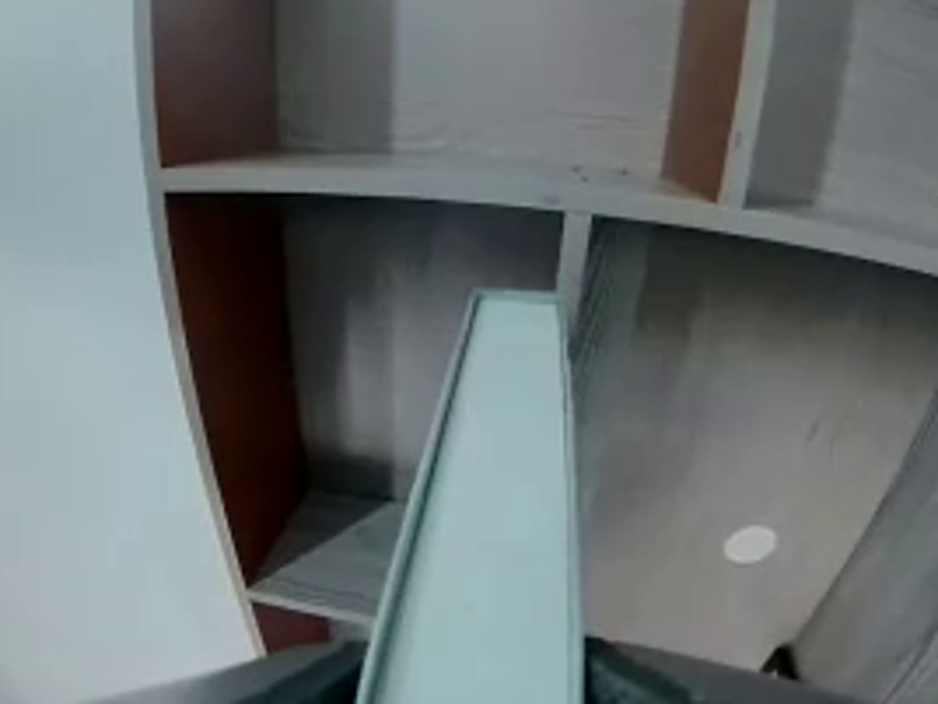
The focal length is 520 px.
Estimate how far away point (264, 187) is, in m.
0.227
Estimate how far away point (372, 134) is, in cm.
33.0
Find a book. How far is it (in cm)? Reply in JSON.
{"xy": [484, 520], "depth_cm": 11.0}
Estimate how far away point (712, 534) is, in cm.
45.6
